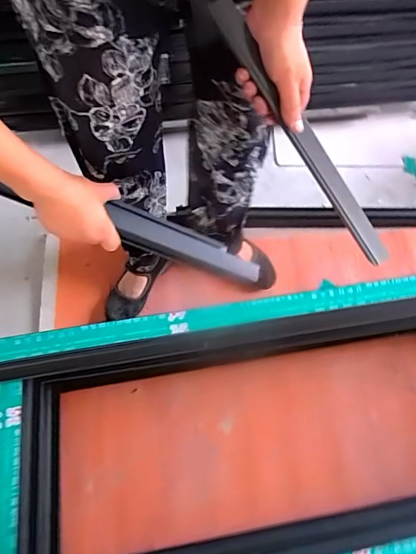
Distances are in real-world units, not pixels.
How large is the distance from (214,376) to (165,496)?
0.271 meters

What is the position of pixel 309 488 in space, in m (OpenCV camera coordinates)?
(0.222, 0.456, 0.910)

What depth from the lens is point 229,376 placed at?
978 mm

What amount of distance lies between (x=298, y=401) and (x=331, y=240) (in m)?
0.454

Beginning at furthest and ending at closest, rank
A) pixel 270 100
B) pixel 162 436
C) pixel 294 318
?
pixel 162 436
pixel 294 318
pixel 270 100

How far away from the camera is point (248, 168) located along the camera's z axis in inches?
31.67

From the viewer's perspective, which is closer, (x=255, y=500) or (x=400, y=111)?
(x=255, y=500)

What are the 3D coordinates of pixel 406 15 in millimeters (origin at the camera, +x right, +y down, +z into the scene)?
(577, -759, 1177)

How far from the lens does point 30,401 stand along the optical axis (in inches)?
35.11

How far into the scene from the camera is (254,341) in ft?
3.114

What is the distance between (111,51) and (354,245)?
80.0 centimetres

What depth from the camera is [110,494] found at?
0.955 metres

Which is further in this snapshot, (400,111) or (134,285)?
(400,111)

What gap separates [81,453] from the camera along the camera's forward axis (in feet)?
3.242

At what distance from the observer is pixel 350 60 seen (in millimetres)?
1285

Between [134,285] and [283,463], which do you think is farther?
[134,285]

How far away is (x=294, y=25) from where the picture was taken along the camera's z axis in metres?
0.423

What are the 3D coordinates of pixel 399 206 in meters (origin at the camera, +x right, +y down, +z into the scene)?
(0.582, -0.213, 1.238)

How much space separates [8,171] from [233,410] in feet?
2.271

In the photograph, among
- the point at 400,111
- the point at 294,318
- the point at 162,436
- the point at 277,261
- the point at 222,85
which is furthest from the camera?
the point at 400,111

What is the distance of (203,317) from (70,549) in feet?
1.762

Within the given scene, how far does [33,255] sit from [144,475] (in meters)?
0.635

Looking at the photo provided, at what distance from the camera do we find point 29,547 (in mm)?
791
